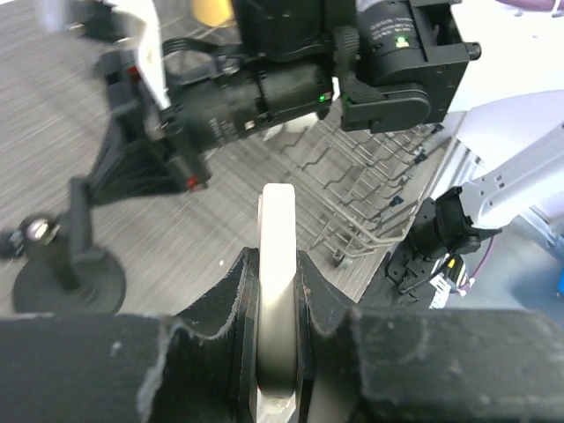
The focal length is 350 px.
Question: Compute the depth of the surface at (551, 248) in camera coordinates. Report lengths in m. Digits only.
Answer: 0.723

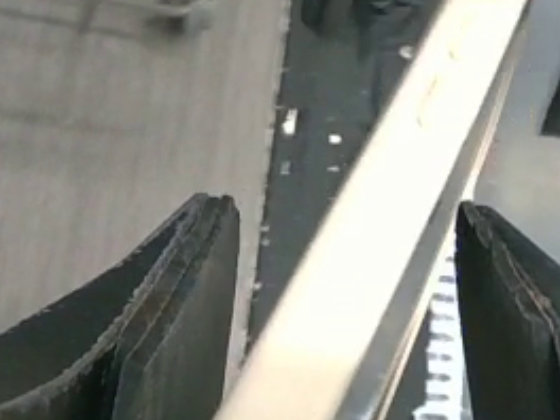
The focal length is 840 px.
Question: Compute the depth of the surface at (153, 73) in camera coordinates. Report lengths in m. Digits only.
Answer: 0.450

